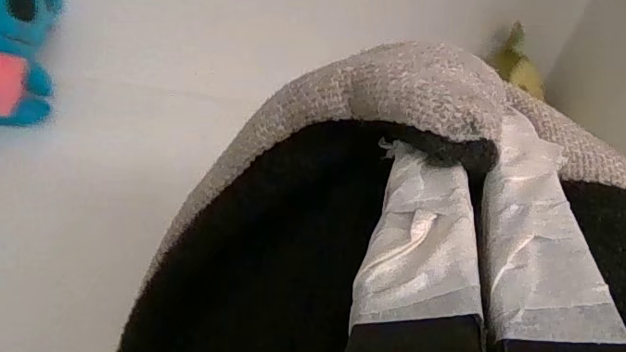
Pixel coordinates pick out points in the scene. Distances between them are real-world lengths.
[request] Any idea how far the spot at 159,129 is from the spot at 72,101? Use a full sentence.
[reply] From the spot at 159,129 to the spot at 72,101 it is 93 mm.
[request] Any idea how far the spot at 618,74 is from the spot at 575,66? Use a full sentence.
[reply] From the spot at 618,74 to the spot at 575,66 it is 71 mm.
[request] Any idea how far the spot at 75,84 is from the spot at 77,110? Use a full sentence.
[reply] From the spot at 75,84 to the spot at 77,110 it is 36 mm.
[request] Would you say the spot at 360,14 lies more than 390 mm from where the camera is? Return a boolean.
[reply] true
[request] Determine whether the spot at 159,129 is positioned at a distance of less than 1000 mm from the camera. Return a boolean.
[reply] true
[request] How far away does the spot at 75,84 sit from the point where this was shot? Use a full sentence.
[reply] The distance from the camera to the spot at 75,84 is 716 mm.
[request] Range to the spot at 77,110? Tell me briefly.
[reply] The spot at 77,110 sits 699 mm from the camera.
